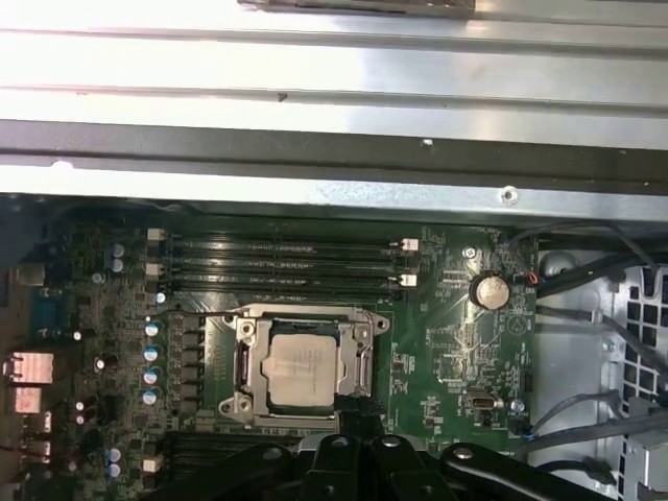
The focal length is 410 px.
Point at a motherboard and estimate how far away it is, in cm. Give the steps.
Position in the image: (198, 338)
Endpoints: (6, 355), (530, 355)
Size in the image = 530 - 6 = 524 px
True size ≈ 31.1 cm
Distance = focal length * true size / size in the image = 410 * 31.1 / 524 = 24.3 cm
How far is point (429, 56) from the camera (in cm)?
28.2
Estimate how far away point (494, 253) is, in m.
0.260
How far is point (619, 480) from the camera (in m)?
0.266
